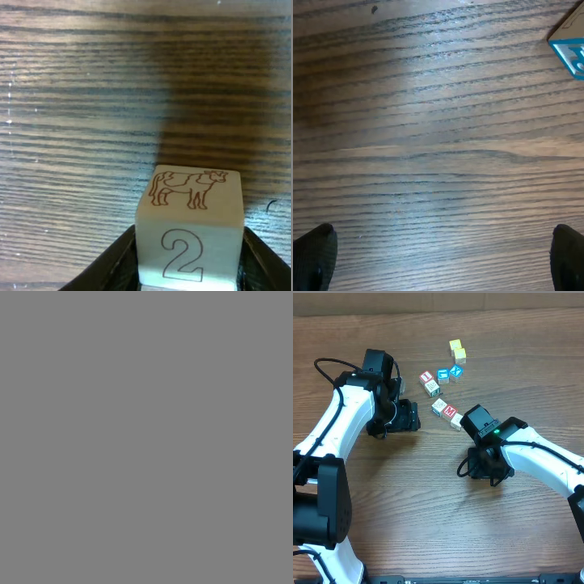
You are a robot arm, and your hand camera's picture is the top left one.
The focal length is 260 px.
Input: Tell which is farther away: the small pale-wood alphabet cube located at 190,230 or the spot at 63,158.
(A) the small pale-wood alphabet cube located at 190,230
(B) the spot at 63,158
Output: B
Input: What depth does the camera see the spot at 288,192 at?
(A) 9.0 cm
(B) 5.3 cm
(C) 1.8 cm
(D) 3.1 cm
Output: A
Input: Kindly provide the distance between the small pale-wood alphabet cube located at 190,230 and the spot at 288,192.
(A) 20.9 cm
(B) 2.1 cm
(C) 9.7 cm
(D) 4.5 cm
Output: D
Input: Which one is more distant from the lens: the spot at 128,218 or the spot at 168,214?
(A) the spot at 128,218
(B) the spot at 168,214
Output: A
